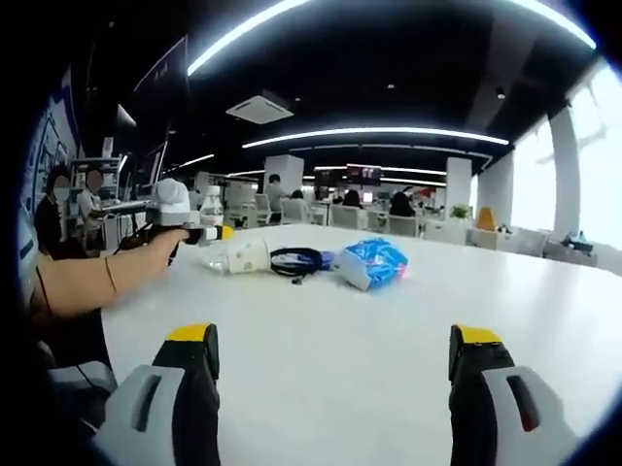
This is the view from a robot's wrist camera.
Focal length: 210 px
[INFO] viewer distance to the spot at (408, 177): 5281mm
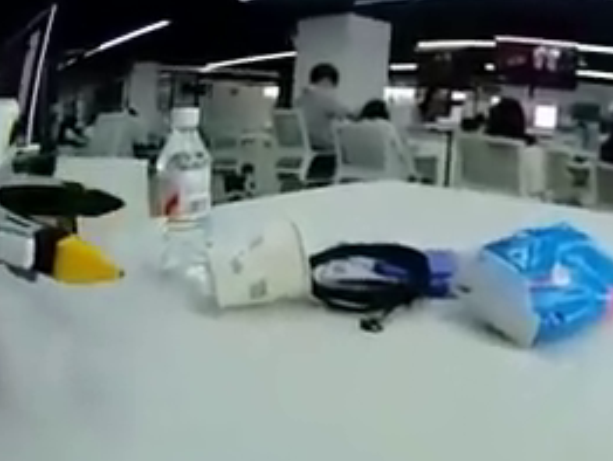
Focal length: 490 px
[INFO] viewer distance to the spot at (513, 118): 3160mm
